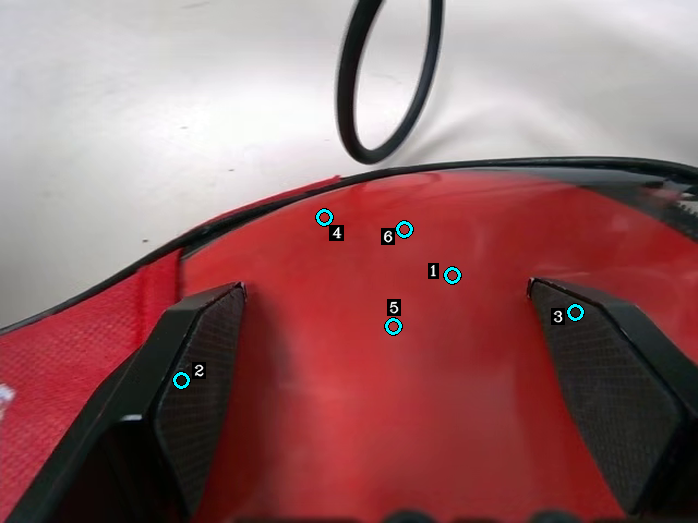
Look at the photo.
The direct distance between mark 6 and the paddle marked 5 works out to 2.8 cm.
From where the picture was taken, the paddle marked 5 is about 10.0 cm away.
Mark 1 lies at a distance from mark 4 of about 3.6 cm.
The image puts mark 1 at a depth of 10.7 cm.
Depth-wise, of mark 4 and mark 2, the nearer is mark 2.
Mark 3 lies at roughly 8.3 cm from the camera.
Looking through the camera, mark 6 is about 11.3 cm away.
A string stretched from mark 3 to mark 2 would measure 7.3 cm.
